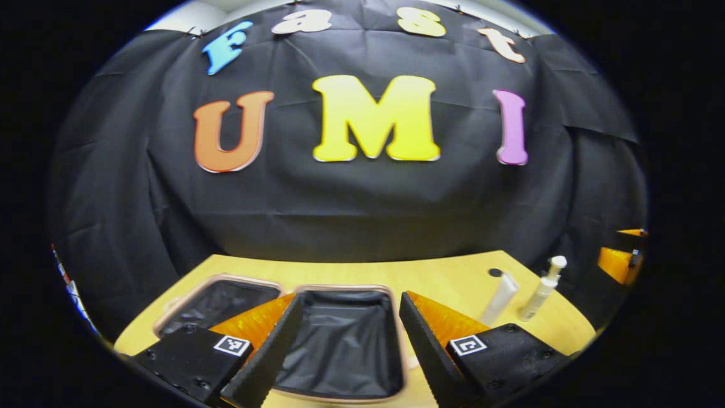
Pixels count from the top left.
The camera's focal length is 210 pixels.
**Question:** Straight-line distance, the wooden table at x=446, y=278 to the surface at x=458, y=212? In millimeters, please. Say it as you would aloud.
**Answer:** Two hundred twenty-eight millimetres

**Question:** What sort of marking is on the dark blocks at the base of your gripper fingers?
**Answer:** Each block has a small square black-and-white marker on it.

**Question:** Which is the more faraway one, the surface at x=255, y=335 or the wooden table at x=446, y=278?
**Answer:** The wooden table at x=446, y=278

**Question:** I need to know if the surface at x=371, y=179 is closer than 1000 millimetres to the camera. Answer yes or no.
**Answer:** Yes

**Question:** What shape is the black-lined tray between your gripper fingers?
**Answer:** A rectangle with rounded corners.

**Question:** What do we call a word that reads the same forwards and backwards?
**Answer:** A word that reads the same in both directions is called a palindrome.

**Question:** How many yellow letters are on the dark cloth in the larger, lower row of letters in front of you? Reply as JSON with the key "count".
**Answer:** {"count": 1}

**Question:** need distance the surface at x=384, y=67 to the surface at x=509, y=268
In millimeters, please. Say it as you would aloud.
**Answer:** Eight hundred eight millimetres

